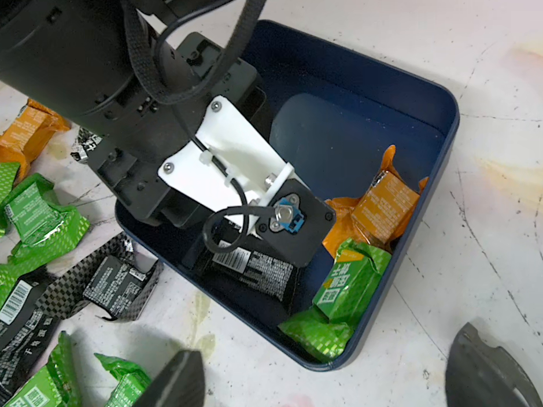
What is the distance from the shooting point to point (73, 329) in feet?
1.08

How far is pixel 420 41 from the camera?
32.7cm

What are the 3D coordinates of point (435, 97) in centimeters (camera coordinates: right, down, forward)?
(11.7, -7.0, 25.8)

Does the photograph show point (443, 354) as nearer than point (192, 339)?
Yes

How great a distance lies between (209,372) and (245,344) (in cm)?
2.9

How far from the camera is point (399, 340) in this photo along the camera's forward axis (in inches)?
10.27

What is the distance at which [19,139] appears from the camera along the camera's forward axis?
1.275 ft

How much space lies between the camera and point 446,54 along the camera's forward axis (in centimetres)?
31.6

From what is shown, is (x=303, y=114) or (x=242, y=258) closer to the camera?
(x=242, y=258)

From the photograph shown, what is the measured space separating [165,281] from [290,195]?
0.16 metres

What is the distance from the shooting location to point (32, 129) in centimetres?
39.0

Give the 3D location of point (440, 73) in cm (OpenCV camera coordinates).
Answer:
(14.6, -10.5, 31.2)

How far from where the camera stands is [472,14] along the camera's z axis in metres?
0.32

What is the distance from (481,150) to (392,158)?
0.08m

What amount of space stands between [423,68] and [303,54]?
10.7 cm

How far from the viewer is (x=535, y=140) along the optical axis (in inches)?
10.75

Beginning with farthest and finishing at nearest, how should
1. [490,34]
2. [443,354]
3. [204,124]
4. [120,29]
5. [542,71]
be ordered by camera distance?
[490,34] → [542,71] → [443,354] → [204,124] → [120,29]

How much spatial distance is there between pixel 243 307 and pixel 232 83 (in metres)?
0.15

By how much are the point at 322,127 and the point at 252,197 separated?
133 millimetres

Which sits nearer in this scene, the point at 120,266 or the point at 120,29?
the point at 120,29

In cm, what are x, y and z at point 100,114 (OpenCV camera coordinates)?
(-7.7, -3.9, 18.6)

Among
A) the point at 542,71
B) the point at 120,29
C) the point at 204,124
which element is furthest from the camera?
the point at 542,71

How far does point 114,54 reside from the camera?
16.9 cm
